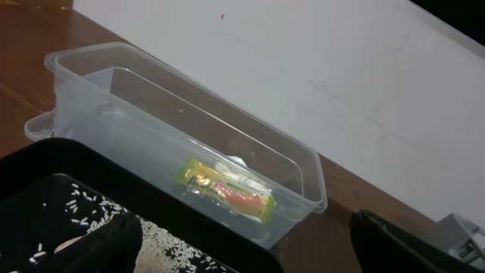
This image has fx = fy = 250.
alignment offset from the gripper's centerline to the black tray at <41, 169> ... 0.196 m left, then 0.059 m down
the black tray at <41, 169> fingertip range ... 0.239 m
